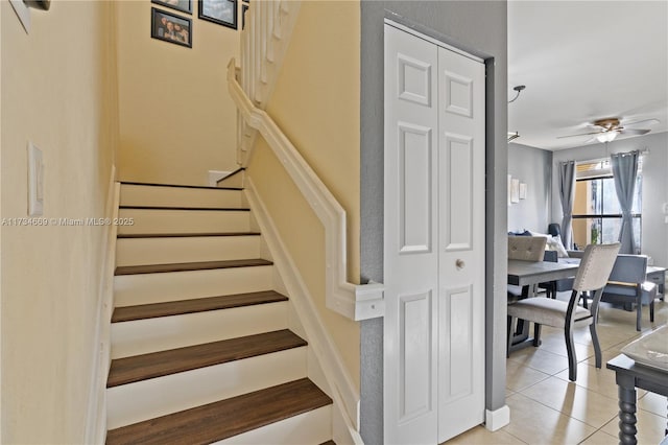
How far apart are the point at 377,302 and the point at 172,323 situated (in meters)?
1.01

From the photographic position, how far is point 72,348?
2.79ft

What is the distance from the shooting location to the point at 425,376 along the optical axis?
174 cm

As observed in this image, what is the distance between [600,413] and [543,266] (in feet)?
4.28

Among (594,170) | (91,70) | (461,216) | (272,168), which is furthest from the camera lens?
(594,170)

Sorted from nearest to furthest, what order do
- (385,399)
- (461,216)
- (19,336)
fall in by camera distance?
(19,336)
(385,399)
(461,216)

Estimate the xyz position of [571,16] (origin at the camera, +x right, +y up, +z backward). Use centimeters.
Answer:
(189, 164, -279)

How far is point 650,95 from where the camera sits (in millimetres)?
4469

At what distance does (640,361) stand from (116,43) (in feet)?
13.1

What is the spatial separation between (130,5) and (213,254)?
2770mm

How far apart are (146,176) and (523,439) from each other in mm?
3682

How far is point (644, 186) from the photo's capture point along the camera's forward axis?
6.37 m

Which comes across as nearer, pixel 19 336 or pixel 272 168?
pixel 19 336

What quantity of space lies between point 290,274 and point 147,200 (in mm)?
1404

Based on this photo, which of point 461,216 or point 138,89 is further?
point 138,89

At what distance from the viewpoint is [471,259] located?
1.93 meters

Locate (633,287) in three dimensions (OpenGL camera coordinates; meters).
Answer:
(3.42, -0.75, -4.00)

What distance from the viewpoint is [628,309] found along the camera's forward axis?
4418 mm

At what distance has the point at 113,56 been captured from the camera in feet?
8.28

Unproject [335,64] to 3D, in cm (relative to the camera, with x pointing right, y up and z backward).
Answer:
(1, 74, -164)

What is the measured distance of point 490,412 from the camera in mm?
1975

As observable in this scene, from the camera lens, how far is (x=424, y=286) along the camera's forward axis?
5.69 ft

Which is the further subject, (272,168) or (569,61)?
(569,61)
